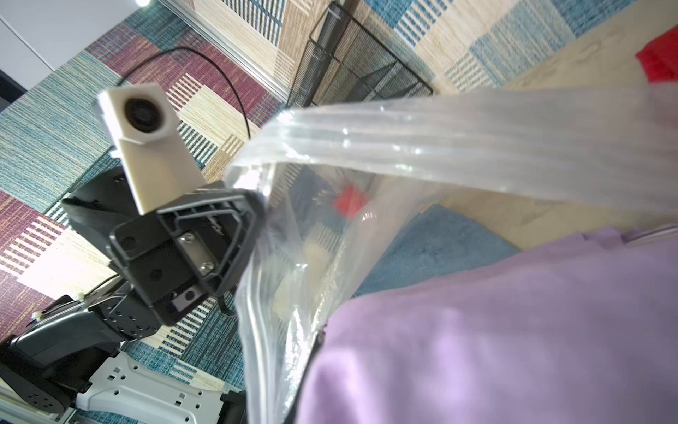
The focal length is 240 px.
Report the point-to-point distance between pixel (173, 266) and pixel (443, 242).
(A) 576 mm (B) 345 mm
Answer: B
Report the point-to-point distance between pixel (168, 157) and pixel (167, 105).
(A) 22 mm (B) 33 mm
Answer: B
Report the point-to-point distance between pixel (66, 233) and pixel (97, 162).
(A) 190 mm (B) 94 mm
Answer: A
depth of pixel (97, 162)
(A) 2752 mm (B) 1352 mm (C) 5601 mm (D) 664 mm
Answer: D
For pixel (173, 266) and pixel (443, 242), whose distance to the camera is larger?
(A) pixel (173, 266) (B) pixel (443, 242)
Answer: B
